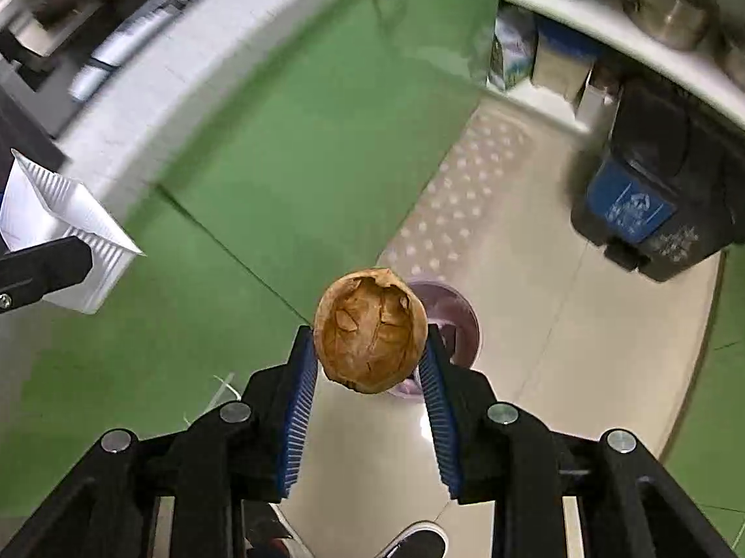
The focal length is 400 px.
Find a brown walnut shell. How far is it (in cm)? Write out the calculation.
Location: (370, 329)
Edges: (355, 271), (385, 391)
Apparent span = sqrt((385 - 355)^2 + (391 - 271)^2) = 124 px
Actual span ≈ 3.5 cm
Depth = focal length * actual span / apparent span = 400 * 3.5 / 124 = 11.3 cm
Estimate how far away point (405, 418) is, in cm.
87.5
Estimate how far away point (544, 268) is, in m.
0.98
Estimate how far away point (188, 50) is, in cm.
27.0
